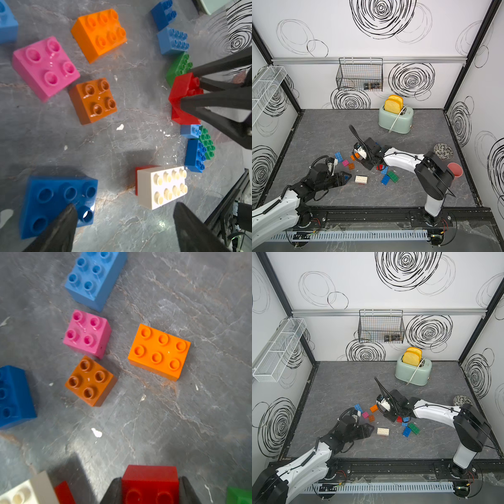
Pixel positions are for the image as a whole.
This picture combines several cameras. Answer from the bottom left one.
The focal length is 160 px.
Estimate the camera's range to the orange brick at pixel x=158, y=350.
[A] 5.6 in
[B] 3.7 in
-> A
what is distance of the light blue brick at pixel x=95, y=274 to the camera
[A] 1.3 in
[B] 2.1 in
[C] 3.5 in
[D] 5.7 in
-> D
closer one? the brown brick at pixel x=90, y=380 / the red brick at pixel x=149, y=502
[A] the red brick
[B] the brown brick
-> A
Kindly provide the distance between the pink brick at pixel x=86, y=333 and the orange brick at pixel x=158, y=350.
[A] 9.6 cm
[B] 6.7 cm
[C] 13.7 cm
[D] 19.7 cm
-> B
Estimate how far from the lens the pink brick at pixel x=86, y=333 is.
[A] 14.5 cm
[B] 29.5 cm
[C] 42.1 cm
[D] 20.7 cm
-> A
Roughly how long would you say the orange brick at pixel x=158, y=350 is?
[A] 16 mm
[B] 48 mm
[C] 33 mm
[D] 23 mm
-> B
